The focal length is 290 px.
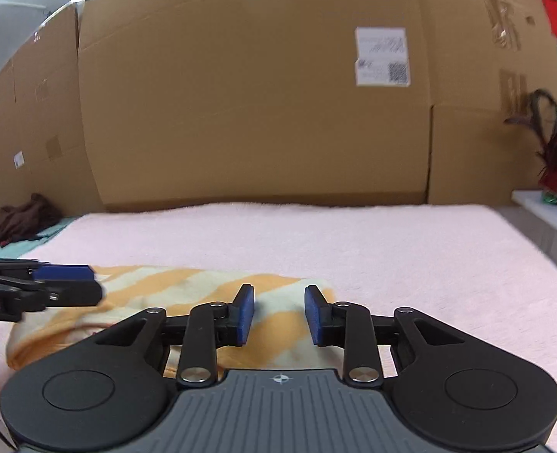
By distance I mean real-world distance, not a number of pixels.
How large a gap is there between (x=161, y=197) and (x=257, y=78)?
271 millimetres

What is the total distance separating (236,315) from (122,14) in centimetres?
58.5

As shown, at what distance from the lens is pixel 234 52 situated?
0.369 meters

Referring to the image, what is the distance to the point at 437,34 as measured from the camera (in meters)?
0.306

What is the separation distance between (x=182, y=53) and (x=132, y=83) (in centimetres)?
11.3

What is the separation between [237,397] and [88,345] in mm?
44

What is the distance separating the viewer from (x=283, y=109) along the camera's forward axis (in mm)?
393

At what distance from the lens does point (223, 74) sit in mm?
387

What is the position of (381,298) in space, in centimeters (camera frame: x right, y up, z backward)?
(7.7, -5.5, -20.4)

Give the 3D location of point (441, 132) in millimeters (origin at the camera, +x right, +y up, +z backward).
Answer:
(242, 141, -365)

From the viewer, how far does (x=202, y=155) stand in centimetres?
44.4

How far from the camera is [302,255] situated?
28.0cm

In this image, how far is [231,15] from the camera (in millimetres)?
345

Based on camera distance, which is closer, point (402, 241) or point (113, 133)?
point (402, 241)

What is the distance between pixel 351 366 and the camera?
0.198ft

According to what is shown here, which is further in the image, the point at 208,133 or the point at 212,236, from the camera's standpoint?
the point at 208,133

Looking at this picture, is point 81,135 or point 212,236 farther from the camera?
point 81,135
